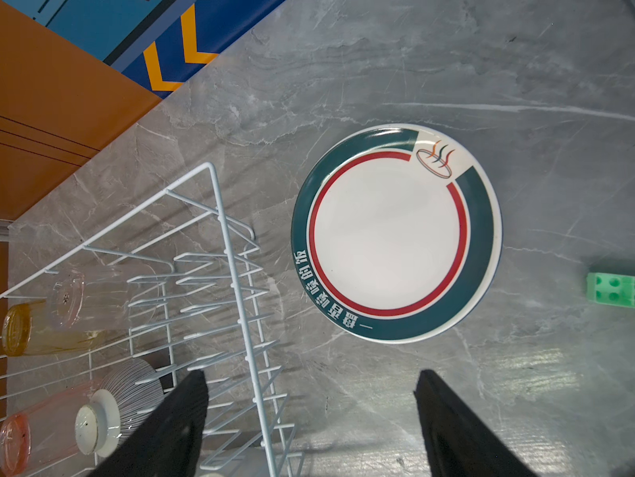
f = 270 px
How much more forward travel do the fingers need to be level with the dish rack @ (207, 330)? 19.1 centimeters more.
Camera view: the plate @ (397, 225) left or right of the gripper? The plate @ (397, 225)? right.
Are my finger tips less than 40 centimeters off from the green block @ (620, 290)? yes
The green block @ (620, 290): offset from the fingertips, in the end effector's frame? In the end effector's own frame, reaching the green block @ (620, 290) takes a move of 21.2 centimeters to the right, 3.0 centimeters down and 8.3 centimeters forward.
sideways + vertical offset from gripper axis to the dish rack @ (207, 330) The in-plane displacement from the gripper axis to the dish rack @ (207, 330) amounts to 13.6 centimeters to the left and 17.2 centimeters down.
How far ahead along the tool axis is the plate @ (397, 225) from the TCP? 16.2 centimeters.
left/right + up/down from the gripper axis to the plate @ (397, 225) To line the gripper up with the plate @ (397, 225) in its own frame, it should move 7.9 centimeters to the right and 2.1 centimeters down.
